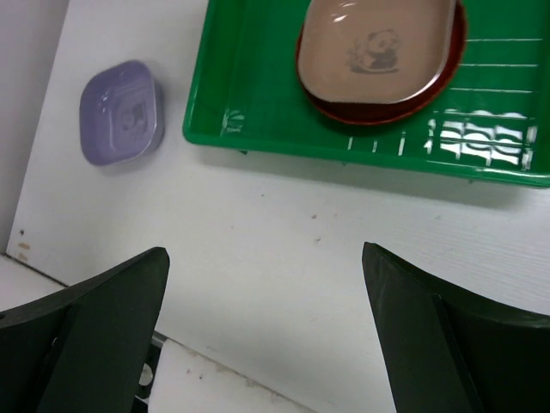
Query: Would lifting the green plastic bin at [484, 131] straight up in the picture leave it on the right side of the image?
Result: Yes.
Query: Would a small pan to the left move the green plastic bin at [484, 131] closer to the edge of the picture?
Result: Yes.
